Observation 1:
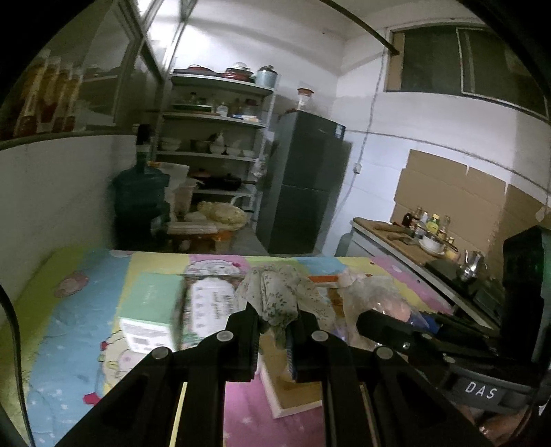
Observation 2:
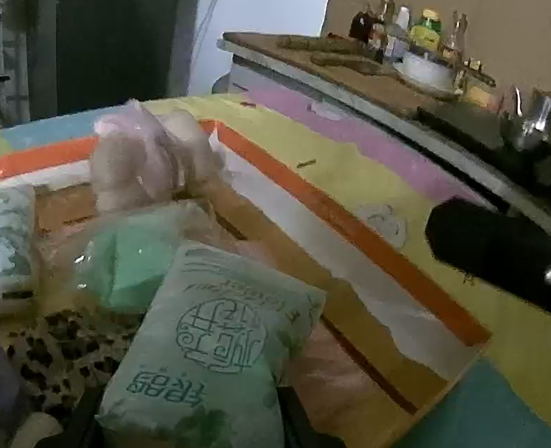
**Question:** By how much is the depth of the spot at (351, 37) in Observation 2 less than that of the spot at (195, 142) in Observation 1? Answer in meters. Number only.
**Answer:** 0.33

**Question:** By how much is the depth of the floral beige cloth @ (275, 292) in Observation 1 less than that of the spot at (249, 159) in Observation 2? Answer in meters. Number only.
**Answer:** 0.18

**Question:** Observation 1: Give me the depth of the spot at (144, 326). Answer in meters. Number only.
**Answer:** 0.18

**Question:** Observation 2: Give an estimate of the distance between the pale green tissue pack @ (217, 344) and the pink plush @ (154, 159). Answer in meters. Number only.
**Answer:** 0.14

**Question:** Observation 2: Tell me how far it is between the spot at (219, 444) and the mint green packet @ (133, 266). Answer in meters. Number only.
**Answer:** 0.08

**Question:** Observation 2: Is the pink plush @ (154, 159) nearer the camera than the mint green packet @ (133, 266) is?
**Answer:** No.

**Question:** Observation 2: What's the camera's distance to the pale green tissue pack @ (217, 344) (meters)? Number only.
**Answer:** 0.11

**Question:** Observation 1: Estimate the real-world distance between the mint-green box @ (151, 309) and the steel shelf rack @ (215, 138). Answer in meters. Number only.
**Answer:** 1.96

